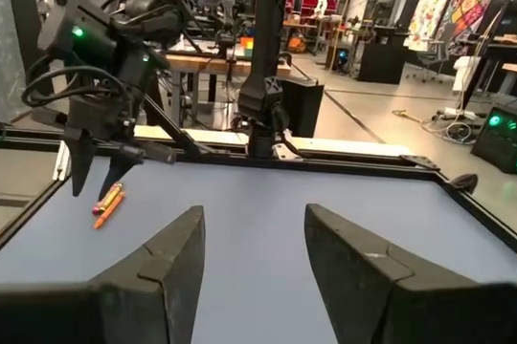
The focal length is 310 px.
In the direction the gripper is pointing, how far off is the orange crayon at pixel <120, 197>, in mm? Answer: 355mm in the pointing direction.
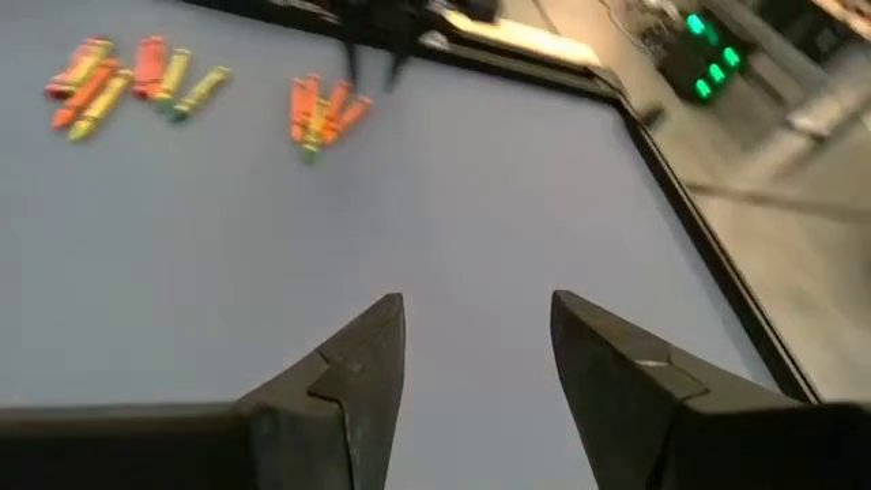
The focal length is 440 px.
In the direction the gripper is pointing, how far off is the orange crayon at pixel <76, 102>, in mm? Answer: 258mm in the pointing direction.
